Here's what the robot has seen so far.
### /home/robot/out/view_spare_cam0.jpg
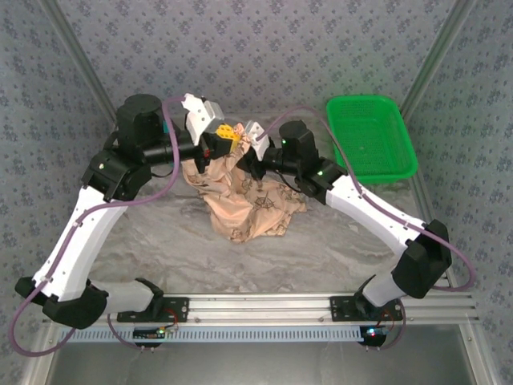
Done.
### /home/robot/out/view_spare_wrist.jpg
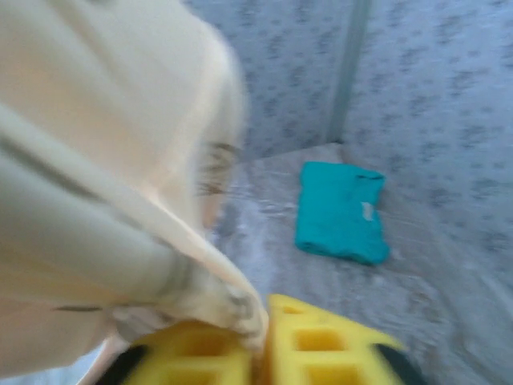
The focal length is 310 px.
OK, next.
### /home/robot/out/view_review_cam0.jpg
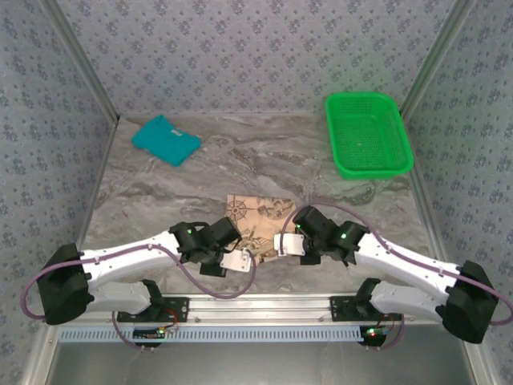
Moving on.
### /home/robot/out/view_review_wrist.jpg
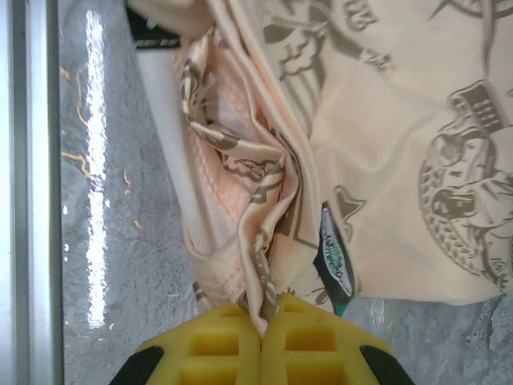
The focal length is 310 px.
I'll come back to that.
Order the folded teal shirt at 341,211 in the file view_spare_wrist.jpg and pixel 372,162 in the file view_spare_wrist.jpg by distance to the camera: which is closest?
the folded teal shirt at 341,211 in the file view_spare_wrist.jpg
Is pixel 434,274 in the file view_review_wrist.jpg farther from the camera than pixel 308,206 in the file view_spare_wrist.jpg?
nope
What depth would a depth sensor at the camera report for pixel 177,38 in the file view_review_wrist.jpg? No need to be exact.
14 centimeters
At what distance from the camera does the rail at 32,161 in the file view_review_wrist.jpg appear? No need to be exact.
17 centimeters
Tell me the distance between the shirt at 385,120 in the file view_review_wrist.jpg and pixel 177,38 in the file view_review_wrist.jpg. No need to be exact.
12 centimeters
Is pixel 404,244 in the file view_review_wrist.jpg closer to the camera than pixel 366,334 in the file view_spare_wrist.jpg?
nope
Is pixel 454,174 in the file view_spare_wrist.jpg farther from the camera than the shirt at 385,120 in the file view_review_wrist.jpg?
yep
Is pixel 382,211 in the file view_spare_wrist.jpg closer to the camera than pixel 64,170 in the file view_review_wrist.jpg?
nope
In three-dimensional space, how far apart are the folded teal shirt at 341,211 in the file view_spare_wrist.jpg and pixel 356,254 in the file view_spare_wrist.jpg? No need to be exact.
9 centimeters
